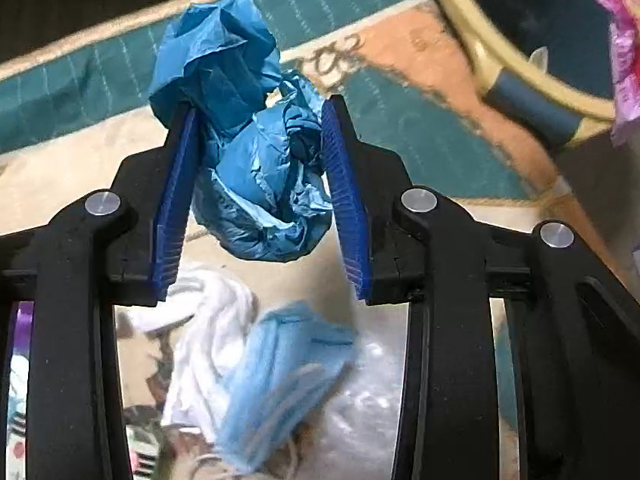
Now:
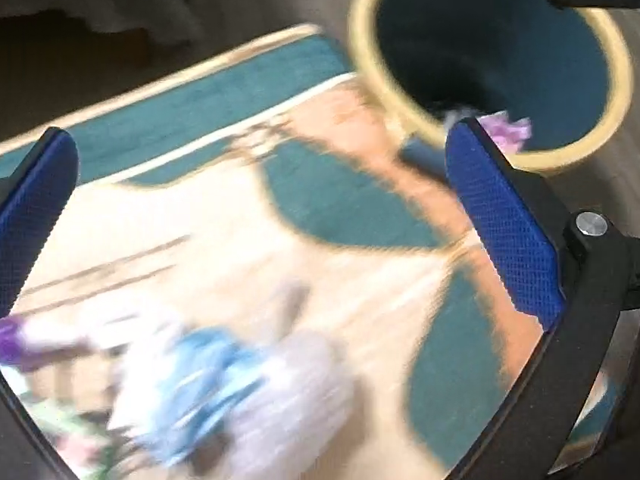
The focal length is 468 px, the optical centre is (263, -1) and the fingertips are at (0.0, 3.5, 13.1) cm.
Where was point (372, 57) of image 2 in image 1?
out of view
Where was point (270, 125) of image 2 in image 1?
[340, 48]
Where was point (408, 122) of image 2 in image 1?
[494, 54]
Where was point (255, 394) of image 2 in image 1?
[343, 387]
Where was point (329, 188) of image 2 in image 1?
[413, 125]
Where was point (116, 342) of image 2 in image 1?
[169, 319]
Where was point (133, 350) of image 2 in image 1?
[193, 331]
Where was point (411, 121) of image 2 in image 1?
[498, 54]
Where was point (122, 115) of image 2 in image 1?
[162, 29]
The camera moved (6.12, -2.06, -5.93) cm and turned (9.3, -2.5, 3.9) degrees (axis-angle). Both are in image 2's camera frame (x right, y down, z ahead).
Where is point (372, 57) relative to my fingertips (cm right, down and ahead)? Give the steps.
Same point in image 1: out of view, so can't triangulate
Depth ≈ 34.8 cm
Right of the camera ≈ 8.3 cm
Down from the camera ≈ 4.4 cm
From the fingertips = (right, down, depth) - fingertips = (8.3, 4.4, 34.8) - (0.0, 3.5, 13.1) = (8.3, 0.9, 21.7) cm
Between the fingers? no
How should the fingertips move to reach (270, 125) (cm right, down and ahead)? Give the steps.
Same point in image 1: (340, 48)
Lens distortion: small
Without the rotation = (340, 48) rotated by (-9.3, 2.5, -3.9) degrees = (370, 121)
Parallax in x = 370 - 270 = 100 px
Pixels from centre = 370 - 263 = 107 px
Depth = (focal length × move right - pixels from centre × move ahead) / parallax = (468 × 6.12 - 107 × (-5.93)) / 100 = (2864.16 - (-634.51)) / 100 = 3498.67 / 100 = 35.0 cm
Right of the camera ≈ 0.5 cm
Down from the camera ≈ 9.6 cm
From the fingertips = (right, down, depth) - fingertips = (0.5, 9.6, 35.0) - (0.0, 3.5, 13.1) = (0.5, 6.1, 21.9) cm
Between the fingers? no
